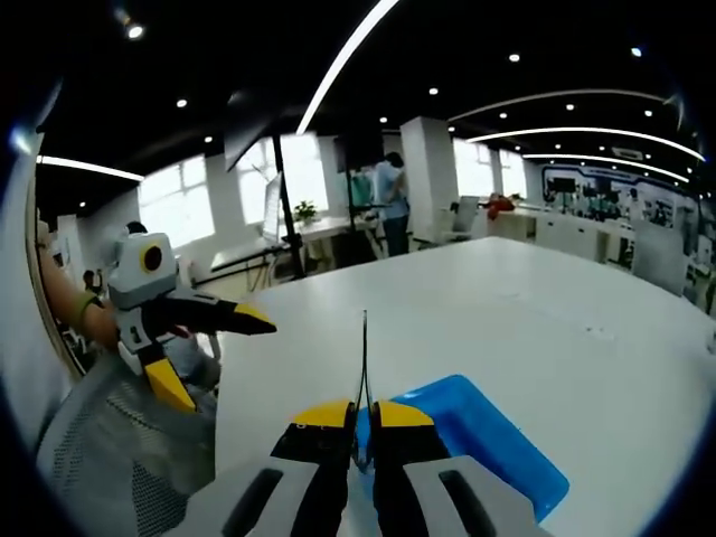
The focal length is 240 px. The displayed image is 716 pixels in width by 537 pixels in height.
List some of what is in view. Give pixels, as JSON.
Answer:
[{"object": "tweezers", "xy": [364, 348]}]

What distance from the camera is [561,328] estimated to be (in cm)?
30.4

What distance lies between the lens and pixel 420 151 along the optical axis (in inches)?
127.32

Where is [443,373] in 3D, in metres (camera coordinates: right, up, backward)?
(0.109, -0.114, -0.283)

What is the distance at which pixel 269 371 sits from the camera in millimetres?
323

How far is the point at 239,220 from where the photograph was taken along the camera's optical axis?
3.465m

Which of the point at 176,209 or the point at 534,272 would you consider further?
the point at 176,209

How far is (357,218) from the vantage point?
7.368 feet

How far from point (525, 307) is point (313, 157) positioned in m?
4.135

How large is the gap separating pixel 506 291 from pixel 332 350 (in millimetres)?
407

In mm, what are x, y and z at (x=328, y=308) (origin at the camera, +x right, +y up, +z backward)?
(-71, -48, -511)

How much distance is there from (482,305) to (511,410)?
264 millimetres

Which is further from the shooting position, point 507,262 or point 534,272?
point 507,262

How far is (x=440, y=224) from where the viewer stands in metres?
3.253

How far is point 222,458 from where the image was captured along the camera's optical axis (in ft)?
0.568

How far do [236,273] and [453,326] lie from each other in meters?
4.057

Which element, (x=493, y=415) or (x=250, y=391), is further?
(x=250, y=391)

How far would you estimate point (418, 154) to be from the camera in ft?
10.788
